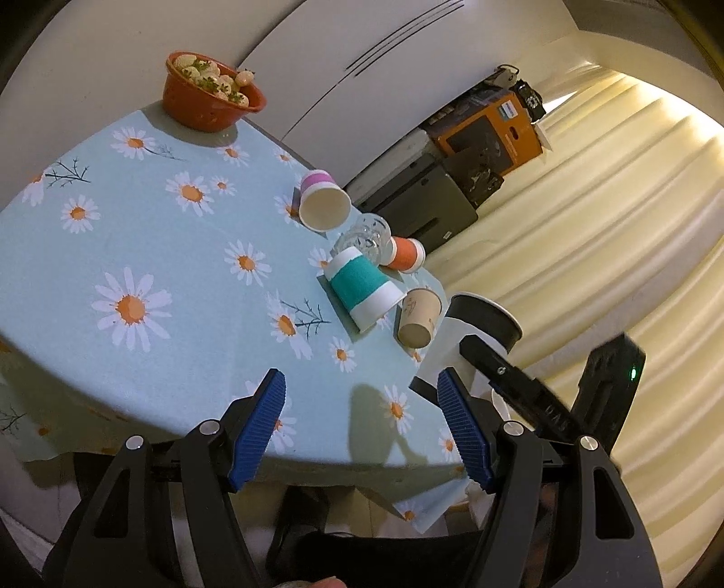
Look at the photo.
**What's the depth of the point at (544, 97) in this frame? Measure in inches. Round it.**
The camera is 49in from the point at (544, 97).

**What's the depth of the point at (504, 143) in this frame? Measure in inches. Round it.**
The camera is 47in from the point at (504, 143).

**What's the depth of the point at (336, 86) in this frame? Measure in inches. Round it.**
The camera is 47in from the point at (336, 86).

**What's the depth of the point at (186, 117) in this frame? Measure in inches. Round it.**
The camera is 10in from the point at (186, 117).

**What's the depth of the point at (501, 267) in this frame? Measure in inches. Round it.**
The camera is 47in from the point at (501, 267).

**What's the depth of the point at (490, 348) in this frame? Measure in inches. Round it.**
The camera is 8in from the point at (490, 348).

